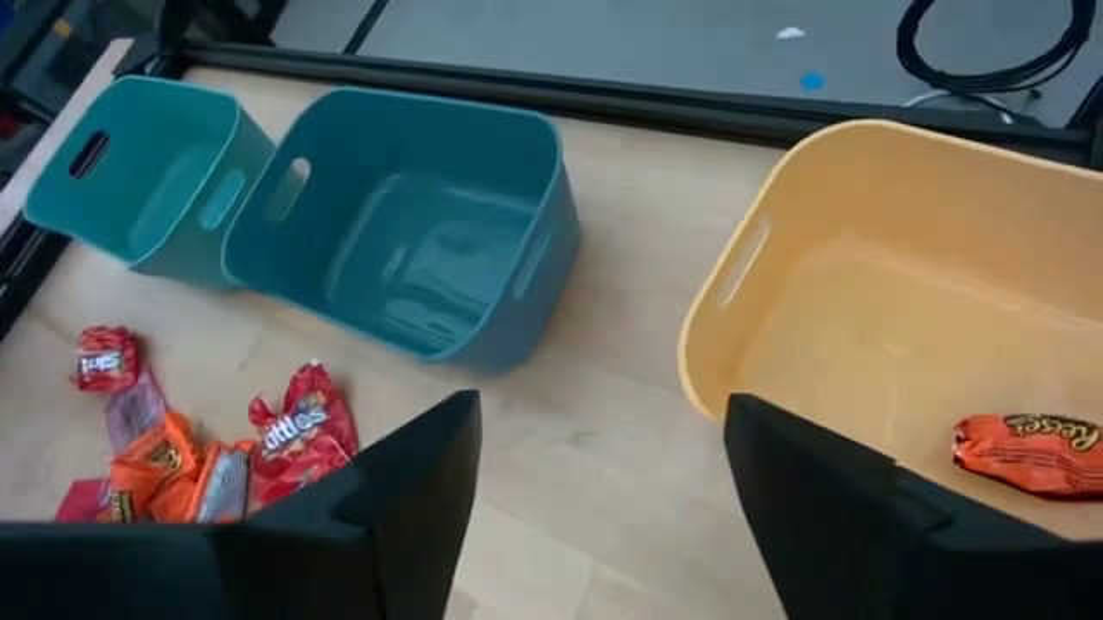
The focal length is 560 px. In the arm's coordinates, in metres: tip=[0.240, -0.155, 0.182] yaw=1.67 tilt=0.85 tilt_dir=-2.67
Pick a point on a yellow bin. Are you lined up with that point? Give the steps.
Yellow bin: at (759, 257)
Going straight down, the gripper lands at: (726, 498)
Error right in the picture ≈ 0.033 m
Error up in the picture ≈ 0.098 m
Picture right, in the arm's axes = (cos(yaw), sin(yaw)) = (cos(1.67), sin(1.67)) = (-0.099, 0.995)
Picture up, in the arm's axes = (-sin(yaw), cos(yaw)) = (-0.995, -0.099)
Move = error right × picture right + error up × picture up = 0.033 × (-0.099, 0.995) + 0.098 × (-0.995, -0.099) = (-0.101, 0.023) m
Goal = tip + move = (0.240, -0.155) + (-0.101, 0.023) = (0.139, -0.132) m
Distance to move = √((-0.101)² + 0.023²) = 0.104 m
Lined up (within 0.02 m)? 0.104 ≥ 0.02, so no
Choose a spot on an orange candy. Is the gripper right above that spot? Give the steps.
Orange candy: at (1031, 452)
Going straight down, the gripper lands at: (726, 498)
Error right in the picture ≈ 0.115 m
Error up in the picture ≈ 0.009 m
Picture right, in the arm's axes = (cos(yaw), sin(yaw)) = (cos(1.67), sin(1.67)) = (-0.099, 0.995)
Picture up, in the arm's axes = (-sin(yaw), cos(yaw)) = (-0.995, -0.099)
Move = error right × picture right + error up × picture up = 0.115 × (-0.099, 0.995) + 0.009 × (-0.995, -0.099) = (-0.020, 0.114) m
Goal = tip + move = (0.240, -0.155) + (-0.020, 0.114) = (0.220, -0.041) m
Distance to move = √((-0.020)² + 0.114²) = 0.116 m
Lined up (within 0.02 m)? 0.116 ≥ 0.02, so no
